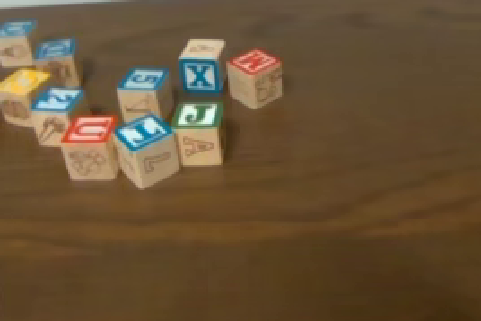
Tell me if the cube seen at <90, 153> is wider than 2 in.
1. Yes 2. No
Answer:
2
